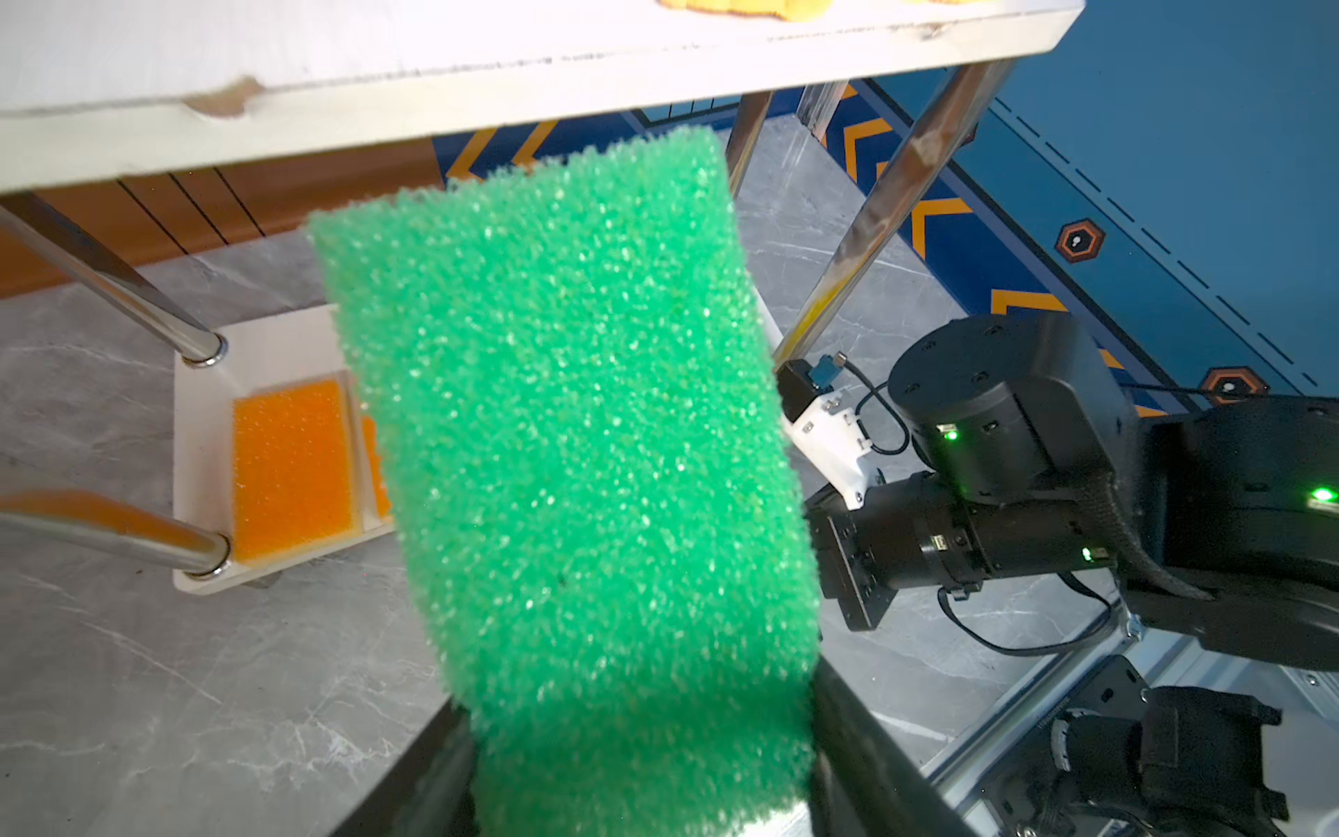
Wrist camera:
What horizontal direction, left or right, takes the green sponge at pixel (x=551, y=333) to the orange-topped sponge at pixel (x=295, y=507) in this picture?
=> Left
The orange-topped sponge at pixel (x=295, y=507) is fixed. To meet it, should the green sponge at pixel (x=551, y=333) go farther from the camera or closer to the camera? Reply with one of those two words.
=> Farther
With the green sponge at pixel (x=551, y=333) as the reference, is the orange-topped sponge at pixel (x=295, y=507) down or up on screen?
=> Down
